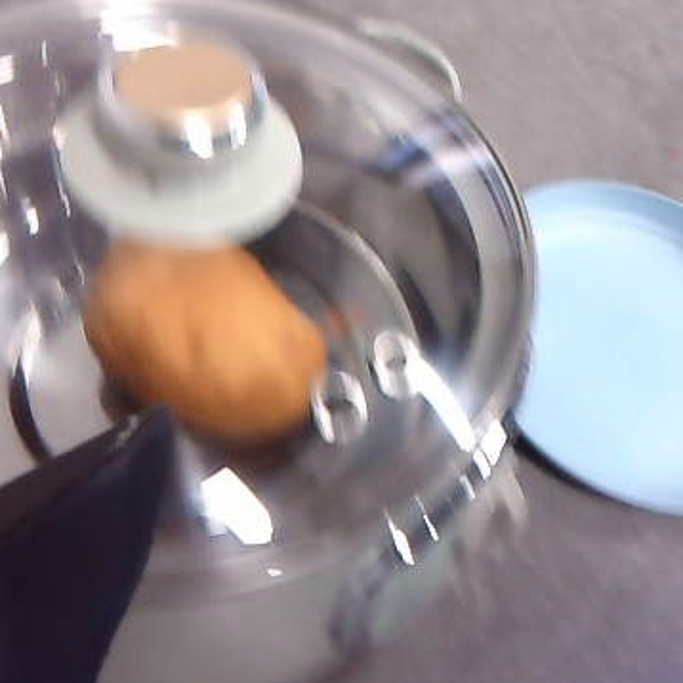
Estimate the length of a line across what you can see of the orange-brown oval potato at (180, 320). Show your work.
Physical span ≈ 8.6 cm
Opposite edges: (95, 281), (311, 382)
Span in the image = √((311 - 95)² + (382 - 281)²) = 238 px
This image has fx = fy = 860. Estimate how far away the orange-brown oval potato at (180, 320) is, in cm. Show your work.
Depth = focal length · physical span / span in the image = 860 · 8.6 / 238 = 31.1 cm
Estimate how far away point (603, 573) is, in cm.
39.5
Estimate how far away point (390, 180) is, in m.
0.372
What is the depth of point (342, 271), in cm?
38.3
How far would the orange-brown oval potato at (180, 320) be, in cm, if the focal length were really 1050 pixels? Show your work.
Depth = focal length · physical span / span in the image = 1050 · 8.6 / 238 = 37.9 cm
